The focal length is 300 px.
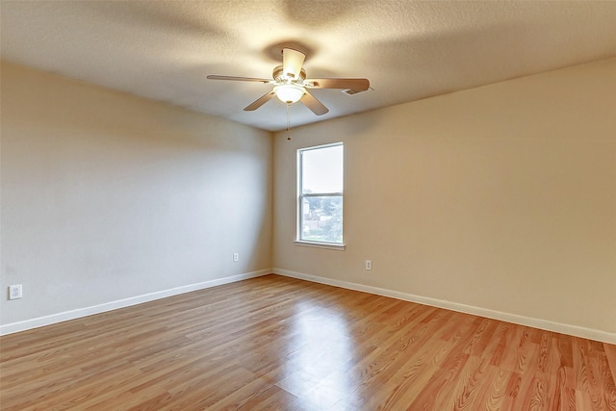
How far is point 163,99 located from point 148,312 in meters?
2.43

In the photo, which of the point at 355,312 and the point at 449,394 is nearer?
the point at 449,394

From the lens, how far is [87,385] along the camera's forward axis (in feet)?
6.22

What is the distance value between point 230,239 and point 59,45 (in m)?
2.87

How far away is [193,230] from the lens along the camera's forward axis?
13.3 feet

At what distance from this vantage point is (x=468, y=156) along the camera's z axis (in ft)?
10.7

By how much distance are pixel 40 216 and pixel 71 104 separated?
1.13 metres

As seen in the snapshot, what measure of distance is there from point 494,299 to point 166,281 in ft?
12.2

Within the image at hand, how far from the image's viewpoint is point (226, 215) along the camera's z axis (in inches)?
176

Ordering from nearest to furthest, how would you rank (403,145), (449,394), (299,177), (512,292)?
(449,394) < (512,292) < (403,145) < (299,177)

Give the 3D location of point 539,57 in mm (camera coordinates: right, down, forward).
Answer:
(1948, -1247, 2549)

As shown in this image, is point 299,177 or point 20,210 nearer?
point 20,210

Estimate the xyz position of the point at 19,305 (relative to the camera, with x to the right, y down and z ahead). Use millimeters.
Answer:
(-2589, 899, 2721)

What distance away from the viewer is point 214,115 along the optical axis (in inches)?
168

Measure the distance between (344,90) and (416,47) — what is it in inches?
38.9

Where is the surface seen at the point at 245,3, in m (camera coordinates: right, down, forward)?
(-0.39, -1.27, 1.91)

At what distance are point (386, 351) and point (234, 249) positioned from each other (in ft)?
9.31

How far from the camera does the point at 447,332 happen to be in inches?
107

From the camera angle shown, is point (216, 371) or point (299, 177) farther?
point (299, 177)

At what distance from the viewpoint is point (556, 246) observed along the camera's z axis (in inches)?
109

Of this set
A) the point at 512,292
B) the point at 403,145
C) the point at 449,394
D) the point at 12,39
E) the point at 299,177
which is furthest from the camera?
the point at 299,177

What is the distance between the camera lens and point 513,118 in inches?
118

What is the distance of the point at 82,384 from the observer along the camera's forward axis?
6.25 ft
